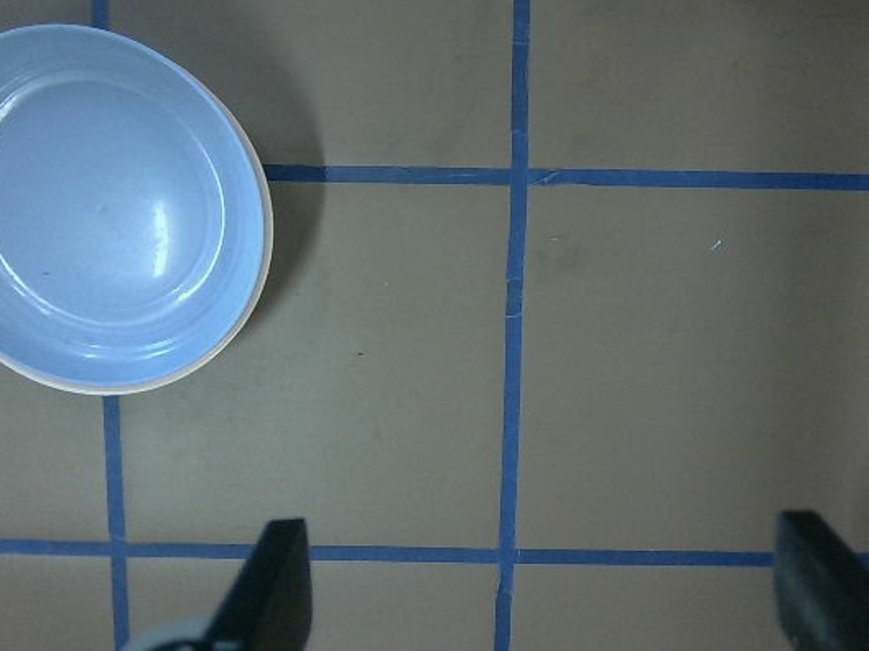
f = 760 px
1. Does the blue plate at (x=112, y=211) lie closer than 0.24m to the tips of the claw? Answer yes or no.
No
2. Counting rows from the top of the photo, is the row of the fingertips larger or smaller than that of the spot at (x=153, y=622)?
Smaller
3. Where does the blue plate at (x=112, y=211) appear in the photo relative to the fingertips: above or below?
Above
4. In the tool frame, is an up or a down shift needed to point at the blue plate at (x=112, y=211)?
Up
